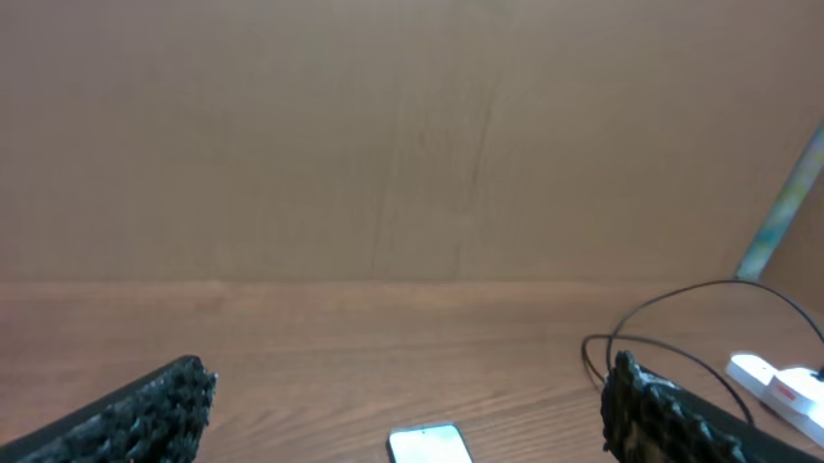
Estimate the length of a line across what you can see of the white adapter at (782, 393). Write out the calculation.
Real size ≈ 6.4 cm
Opposite edges: (772, 408), (802, 368)
Apparent size = √((802 - 772)² + (408 - 368)²) = 50 px
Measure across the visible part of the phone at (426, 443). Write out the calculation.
Real size ≈ 7.6 cm
Opposite edges: (388, 443), (464, 443)
Apparent size = 464 - 388 = 76 px
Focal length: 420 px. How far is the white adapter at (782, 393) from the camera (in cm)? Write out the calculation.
Distance from the camera = focal length · real size / apparent size = 420 · 6.4 / 50 = 53.8 cm
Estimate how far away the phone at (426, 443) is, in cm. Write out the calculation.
Distance from the camera = focal length · real size / apparent size = 420 · 7.6 / 76 = 42.0 cm
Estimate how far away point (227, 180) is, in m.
0.573
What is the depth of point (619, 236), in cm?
79.6
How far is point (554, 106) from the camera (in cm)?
65.4
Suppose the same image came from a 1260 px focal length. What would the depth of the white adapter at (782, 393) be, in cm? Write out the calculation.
Distance from the camera = focal length · real size / apparent size = 1260 · 6.4 / 50 = 161.3 cm
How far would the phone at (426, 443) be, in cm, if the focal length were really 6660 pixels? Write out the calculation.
Distance from the camera = focal length · real size / apparent size = 6660 · 7.6 / 76 = 666.0 cm
